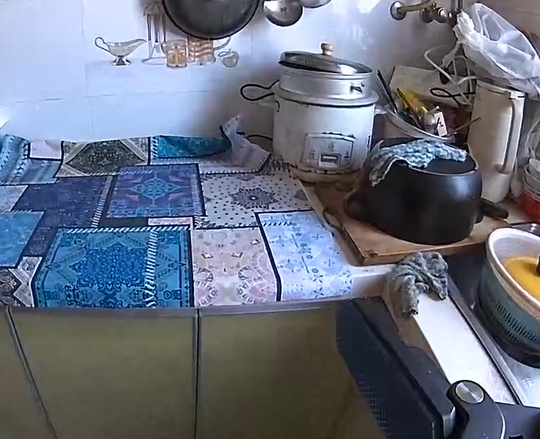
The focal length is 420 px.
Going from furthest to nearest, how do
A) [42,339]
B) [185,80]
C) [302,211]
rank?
[185,80] → [302,211] → [42,339]

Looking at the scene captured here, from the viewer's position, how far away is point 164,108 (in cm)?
103.2

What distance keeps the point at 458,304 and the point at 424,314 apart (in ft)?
0.237

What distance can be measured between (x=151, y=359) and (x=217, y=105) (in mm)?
657

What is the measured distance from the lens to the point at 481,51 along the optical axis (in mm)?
762

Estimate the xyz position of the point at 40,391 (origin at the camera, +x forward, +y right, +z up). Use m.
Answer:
(0.728, -0.453, -0.375)

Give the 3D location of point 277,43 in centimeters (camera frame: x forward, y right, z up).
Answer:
(101.1, 3.6, 44.5)

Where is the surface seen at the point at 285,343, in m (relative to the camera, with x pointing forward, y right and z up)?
(0.741, 0.035, -0.223)

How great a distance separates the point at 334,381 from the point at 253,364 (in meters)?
0.198

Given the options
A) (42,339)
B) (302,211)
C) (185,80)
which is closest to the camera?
(42,339)

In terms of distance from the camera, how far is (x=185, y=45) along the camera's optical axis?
96.6 cm

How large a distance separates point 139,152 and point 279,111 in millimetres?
385

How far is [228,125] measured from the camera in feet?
3.235

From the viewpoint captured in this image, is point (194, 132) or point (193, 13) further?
point (194, 132)

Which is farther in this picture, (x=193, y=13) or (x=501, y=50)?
(x=193, y=13)

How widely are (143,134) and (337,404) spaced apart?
831mm

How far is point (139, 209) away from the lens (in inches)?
31.99

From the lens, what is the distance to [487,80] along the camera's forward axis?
84.7 centimetres

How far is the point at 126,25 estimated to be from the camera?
90.7cm

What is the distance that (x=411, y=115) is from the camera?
3.080 ft

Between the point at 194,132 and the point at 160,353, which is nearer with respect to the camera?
the point at 160,353

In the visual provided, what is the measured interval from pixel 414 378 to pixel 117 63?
1.043 metres

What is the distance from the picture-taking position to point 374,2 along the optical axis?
100.2cm
